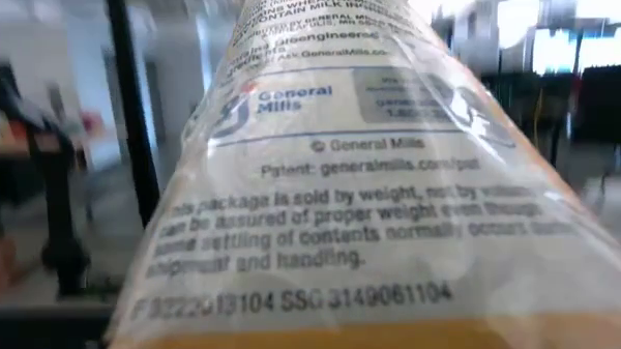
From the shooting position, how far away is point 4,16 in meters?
3.430

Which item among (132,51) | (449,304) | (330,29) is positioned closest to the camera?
(449,304)

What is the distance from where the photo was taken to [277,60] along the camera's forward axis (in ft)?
0.224

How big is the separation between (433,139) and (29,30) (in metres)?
4.761

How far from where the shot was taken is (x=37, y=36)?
3.534 m

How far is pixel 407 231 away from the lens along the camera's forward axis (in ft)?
0.146

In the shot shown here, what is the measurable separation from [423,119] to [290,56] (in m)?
0.030

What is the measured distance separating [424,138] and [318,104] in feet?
0.061

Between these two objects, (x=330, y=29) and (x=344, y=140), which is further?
(x=330, y=29)

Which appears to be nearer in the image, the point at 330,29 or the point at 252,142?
the point at 252,142

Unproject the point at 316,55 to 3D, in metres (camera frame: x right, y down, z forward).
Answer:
(0.001, -0.024, 0.068)

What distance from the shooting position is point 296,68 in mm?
65

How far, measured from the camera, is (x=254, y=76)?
0.217 feet

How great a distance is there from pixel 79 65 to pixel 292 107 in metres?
4.542

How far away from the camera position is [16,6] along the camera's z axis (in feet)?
11.281

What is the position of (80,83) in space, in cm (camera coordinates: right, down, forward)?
(-251.2, -99.4, 369.1)

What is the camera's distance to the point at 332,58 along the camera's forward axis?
0.218 feet

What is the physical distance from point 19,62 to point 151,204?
397.2 cm

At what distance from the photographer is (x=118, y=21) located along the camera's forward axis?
27.50 inches

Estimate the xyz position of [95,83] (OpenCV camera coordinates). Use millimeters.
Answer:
(-2367, -1004, 3730)

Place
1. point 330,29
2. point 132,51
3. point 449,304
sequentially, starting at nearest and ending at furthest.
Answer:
point 449,304 → point 330,29 → point 132,51
